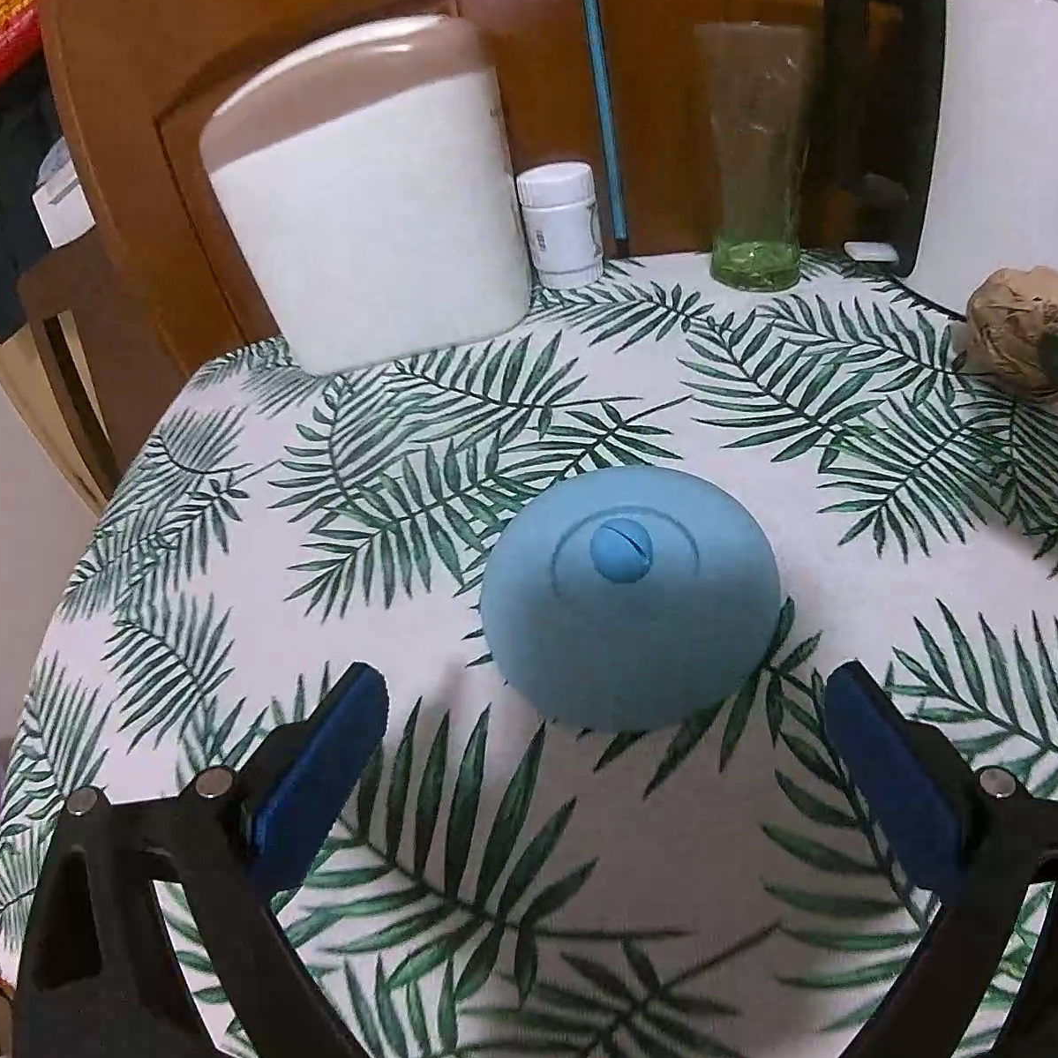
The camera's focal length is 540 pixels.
### In the robot's view, is the blue dome-shaped lid narrower than 6 in? Return a boolean.
True

### Which direction on screen, down or up, brings the blue dome-shaped lid to the small white bottle?
Up.

### Does moving the blue dome-shaped lid to where the small white bottle is mean moving it farther from the camera or closer to the camera?
Farther.

